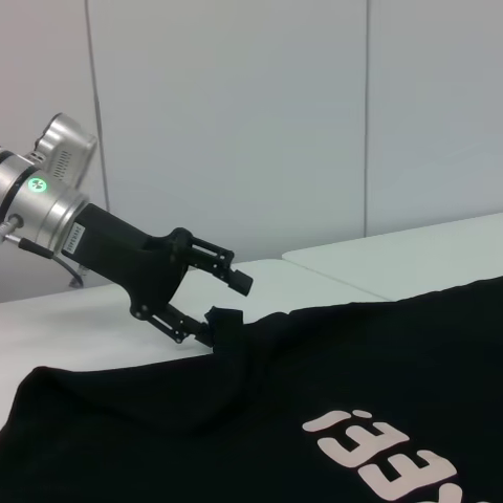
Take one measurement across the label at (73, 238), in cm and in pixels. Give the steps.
True size: about 2.6 cm
Endpoints: (68, 251), (80, 224)
Size in the image = sqrt((80 - 68)^2 + (251 - 224)^2) = 30 px
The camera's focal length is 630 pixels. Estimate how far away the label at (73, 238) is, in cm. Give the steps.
Depth = focal length * true size / size in the image = 630 * 2.6 / 30 = 54.6 cm
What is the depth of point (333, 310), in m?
0.63
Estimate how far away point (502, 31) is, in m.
1.10
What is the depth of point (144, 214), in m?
0.87
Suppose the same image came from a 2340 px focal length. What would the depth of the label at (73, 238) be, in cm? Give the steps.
Depth = focal length * true size / size in the image = 2340 * 2.6 / 30 = 202.8 cm
